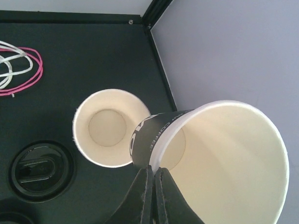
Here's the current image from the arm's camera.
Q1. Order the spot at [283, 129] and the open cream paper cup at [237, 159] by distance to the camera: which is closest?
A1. the open cream paper cup at [237, 159]

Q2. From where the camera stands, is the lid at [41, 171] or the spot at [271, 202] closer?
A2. the spot at [271, 202]

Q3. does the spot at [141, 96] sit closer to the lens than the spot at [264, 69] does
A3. no

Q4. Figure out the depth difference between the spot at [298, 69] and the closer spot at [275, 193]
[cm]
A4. about 16 cm

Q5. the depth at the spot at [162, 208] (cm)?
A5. about 6 cm

